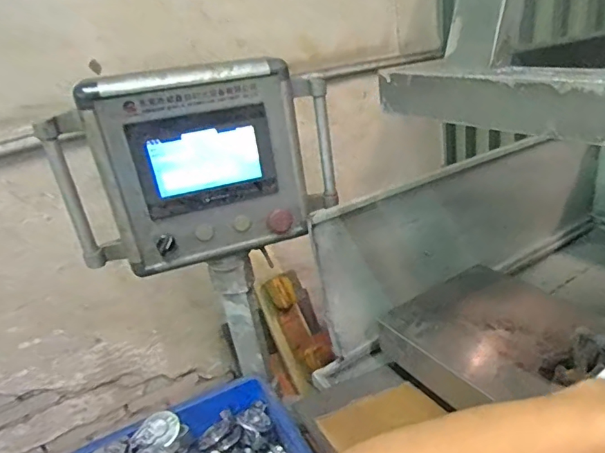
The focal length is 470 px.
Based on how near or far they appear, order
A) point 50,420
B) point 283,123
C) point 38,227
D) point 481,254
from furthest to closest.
1. point 50,420
2. point 38,227
3. point 481,254
4. point 283,123

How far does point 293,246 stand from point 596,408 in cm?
150.7

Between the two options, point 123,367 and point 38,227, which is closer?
point 38,227

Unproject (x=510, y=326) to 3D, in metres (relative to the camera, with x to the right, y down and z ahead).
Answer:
(0.312, 0.149, 0.663)

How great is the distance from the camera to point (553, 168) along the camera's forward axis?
0.960 meters

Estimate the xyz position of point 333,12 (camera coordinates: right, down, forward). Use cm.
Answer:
(11.3, -71.6, 158.3)

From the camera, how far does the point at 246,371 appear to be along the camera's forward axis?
925 millimetres

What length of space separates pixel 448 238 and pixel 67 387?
126.1 centimetres

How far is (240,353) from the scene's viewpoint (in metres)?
0.916

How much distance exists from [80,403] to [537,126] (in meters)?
1.642

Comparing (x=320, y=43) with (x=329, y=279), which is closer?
(x=329, y=279)

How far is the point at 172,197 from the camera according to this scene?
0.728m

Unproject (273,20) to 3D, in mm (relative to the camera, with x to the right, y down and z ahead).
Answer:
(-83, -658, 1536)

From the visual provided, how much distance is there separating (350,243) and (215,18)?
3.230 feet

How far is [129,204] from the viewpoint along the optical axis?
717 mm

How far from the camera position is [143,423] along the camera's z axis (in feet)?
2.658

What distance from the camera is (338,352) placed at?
2.672 feet

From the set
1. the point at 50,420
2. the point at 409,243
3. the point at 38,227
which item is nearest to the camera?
the point at 409,243

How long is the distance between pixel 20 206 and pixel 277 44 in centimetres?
87.6

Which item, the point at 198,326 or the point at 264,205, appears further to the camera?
the point at 198,326

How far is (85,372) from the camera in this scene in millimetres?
1532

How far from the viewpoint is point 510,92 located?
0.318 metres

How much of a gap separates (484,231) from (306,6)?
1016mm
